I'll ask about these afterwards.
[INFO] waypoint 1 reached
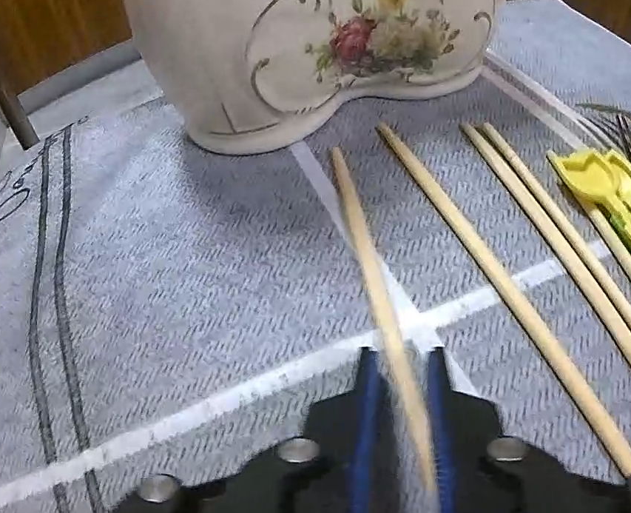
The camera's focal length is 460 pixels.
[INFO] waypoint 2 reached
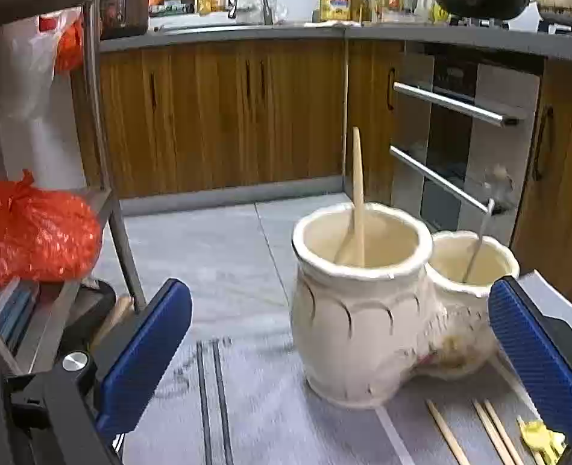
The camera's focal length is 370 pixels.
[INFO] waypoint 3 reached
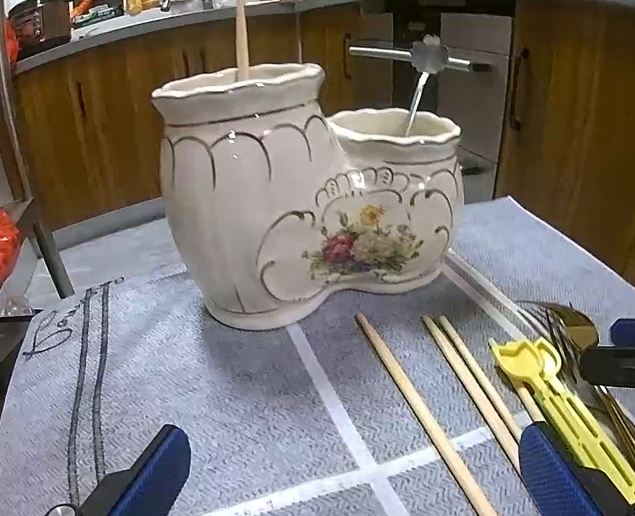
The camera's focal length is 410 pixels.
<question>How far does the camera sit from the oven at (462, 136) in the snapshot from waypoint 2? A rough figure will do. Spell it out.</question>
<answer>Eighty-three centimetres.</answer>
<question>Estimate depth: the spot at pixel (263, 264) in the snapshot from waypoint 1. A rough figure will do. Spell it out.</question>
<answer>Sixteen centimetres.</answer>
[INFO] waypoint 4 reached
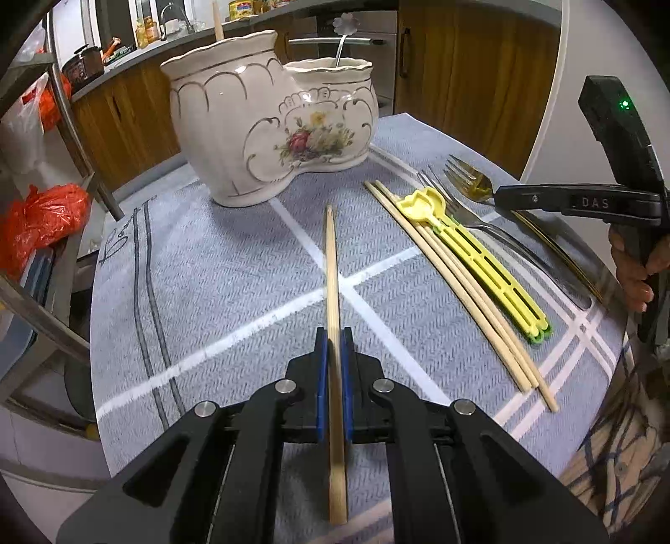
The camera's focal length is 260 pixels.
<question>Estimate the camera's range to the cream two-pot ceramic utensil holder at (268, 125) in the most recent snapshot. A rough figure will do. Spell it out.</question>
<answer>Fifteen centimetres.</answer>
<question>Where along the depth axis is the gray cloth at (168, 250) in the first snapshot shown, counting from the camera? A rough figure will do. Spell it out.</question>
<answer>Seventeen centimetres.</answer>
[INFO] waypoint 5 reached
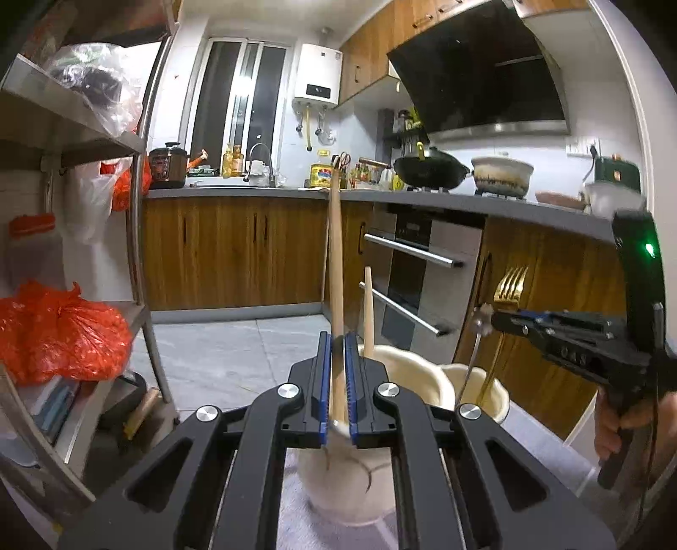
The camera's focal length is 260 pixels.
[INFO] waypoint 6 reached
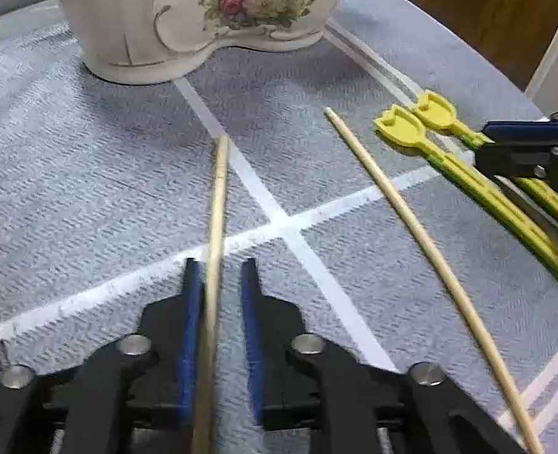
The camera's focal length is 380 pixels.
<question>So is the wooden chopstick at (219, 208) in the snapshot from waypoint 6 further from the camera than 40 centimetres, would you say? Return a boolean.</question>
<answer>False</answer>
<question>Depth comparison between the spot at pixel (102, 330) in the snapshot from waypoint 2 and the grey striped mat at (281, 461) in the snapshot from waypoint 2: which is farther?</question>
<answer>The spot at pixel (102, 330) in the snapshot from waypoint 2.</answer>
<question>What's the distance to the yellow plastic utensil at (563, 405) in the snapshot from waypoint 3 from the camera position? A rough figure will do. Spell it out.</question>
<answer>Fifteen centimetres.</answer>
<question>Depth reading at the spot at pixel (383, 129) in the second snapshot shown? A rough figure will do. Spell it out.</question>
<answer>One hundred twenty-six centimetres.</answer>
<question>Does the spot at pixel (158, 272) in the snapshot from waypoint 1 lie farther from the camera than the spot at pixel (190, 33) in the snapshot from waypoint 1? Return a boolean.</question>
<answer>True</answer>
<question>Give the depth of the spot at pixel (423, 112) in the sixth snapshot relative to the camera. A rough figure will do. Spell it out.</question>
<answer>Twenty centimetres.</answer>
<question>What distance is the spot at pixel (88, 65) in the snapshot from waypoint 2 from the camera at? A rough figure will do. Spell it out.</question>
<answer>Sixty-two centimetres.</answer>
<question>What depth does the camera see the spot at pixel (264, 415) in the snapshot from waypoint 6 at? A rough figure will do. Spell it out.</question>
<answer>Seven centimetres.</answer>
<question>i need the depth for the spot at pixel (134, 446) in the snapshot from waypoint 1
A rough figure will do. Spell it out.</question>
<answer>Twelve centimetres.</answer>
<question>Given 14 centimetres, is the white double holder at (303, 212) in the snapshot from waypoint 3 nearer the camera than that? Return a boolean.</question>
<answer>False</answer>
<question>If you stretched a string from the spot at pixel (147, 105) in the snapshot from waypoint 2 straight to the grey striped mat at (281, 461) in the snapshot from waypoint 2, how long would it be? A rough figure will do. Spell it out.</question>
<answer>One hundred forty-seven centimetres.</answer>
